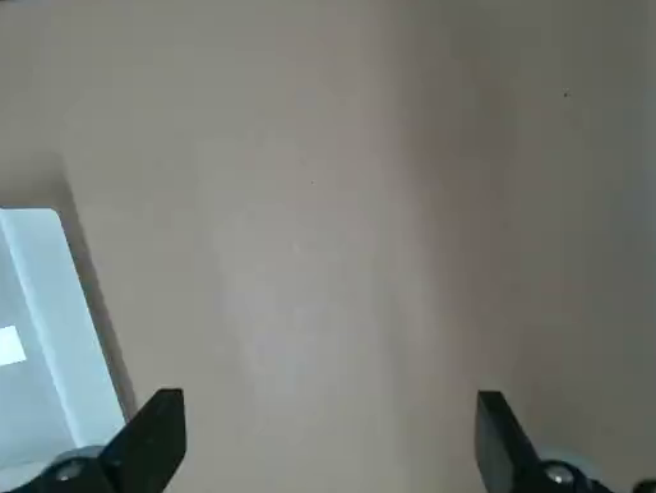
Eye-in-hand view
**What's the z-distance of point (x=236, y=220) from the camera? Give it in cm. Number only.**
58.6

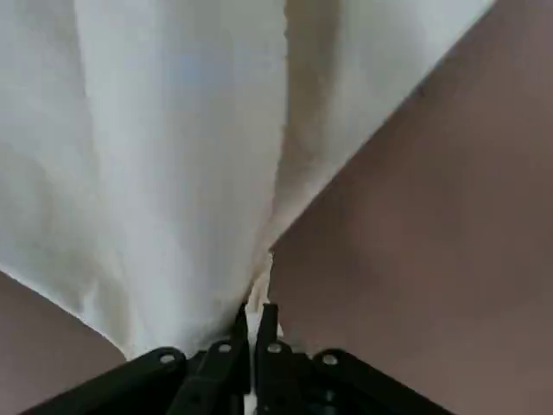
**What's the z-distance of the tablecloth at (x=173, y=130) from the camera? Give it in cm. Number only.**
11.1

